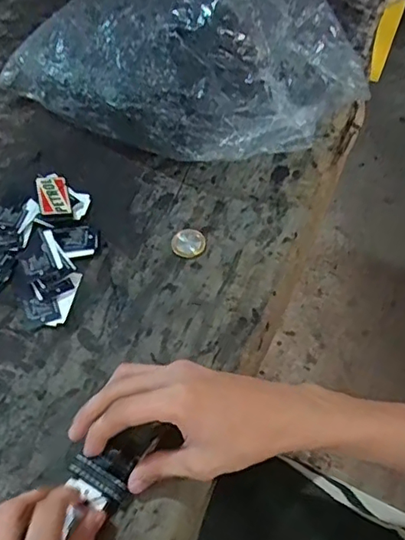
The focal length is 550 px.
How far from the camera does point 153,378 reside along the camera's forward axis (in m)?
0.362

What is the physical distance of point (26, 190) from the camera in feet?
1.685

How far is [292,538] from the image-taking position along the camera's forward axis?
451mm

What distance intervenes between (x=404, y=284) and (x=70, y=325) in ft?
3.584

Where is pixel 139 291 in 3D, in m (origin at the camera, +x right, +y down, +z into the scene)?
(-0.053, 0.018, 0.466)

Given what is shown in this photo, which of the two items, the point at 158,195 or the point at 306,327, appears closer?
the point at 158,195

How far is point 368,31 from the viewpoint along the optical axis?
634 millimetres

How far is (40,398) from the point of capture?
0.417 metres

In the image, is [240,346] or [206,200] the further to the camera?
[206,200]

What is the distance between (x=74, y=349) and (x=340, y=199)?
1.208 metres

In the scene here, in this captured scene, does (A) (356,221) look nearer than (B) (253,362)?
No

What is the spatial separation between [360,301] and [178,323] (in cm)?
98.3

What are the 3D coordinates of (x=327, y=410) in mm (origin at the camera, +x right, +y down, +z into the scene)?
(83, 93, 359)

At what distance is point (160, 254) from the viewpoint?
48.5cm

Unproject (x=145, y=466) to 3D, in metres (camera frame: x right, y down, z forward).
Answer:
(-0.038, 0.132, 0.362)

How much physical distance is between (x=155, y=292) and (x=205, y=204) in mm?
101

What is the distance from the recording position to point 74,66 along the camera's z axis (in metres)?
0.518

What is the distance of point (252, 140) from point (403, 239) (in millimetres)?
1058

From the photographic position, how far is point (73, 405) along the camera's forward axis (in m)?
0.415

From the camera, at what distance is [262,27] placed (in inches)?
18.03

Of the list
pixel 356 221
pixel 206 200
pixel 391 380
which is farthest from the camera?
pixel 356 221

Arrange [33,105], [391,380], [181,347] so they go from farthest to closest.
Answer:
[391,380], [33,105], [181,347]

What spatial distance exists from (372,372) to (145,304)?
3.087ft
